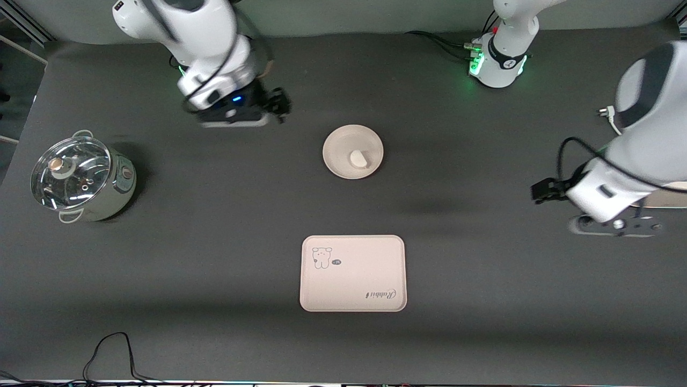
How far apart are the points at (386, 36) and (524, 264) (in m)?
0.929
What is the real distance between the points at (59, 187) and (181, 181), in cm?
36.9
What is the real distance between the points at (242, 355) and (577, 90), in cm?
137.2
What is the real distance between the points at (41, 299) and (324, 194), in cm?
90.1
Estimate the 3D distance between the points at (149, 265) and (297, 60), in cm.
85.7
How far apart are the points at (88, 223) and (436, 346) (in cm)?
111.7
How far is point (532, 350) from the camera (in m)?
0.933
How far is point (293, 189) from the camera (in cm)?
112.7
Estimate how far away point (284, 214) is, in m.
1.101
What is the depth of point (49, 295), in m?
1.046
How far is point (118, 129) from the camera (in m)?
1.235
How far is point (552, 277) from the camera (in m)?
0.996
